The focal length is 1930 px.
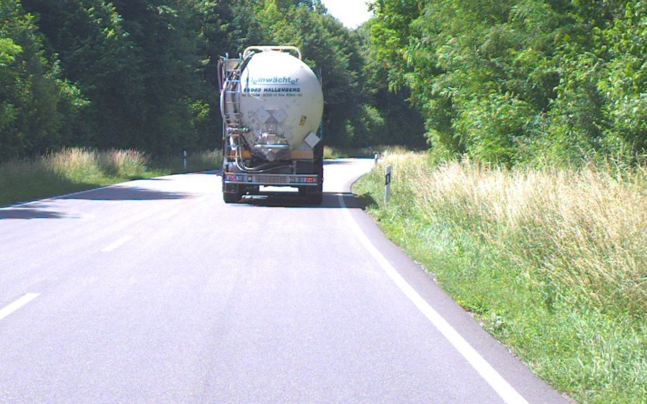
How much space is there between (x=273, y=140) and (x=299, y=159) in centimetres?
289

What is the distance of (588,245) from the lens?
17.9 m

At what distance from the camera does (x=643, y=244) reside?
15165mm

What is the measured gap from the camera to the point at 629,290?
15.3m

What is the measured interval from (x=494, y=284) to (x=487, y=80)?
3396 cm

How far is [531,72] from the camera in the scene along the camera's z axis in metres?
45.6

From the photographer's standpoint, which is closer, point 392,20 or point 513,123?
point 513,123

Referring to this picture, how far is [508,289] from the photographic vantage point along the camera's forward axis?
18672 millimetres

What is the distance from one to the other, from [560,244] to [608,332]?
3741mm

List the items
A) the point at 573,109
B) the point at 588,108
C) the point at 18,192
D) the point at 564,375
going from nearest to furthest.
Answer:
the point at 564,375 < the point at 588,108 < the point at 573,109 < the point at 18,192

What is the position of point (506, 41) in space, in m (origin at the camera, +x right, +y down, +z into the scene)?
(4.09, -3.57, 43.33)

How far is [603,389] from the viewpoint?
12.5 m

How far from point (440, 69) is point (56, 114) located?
67.3ft

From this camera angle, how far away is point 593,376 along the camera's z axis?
41.6ft

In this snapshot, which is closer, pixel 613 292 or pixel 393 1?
pixel 613 292

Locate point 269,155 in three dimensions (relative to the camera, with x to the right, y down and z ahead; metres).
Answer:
(-1.30, -1.11, 46.23)

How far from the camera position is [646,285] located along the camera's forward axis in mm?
14766

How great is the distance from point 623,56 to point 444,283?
13.8m

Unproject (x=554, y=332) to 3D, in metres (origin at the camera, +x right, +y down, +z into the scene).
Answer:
(1.80, 1.01, 15.12)

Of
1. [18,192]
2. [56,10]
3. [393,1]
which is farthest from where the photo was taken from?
[56,10]

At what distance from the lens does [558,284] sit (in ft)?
54.6

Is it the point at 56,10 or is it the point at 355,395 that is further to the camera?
the point at 56,10

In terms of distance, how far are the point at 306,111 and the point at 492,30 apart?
17.2 feet
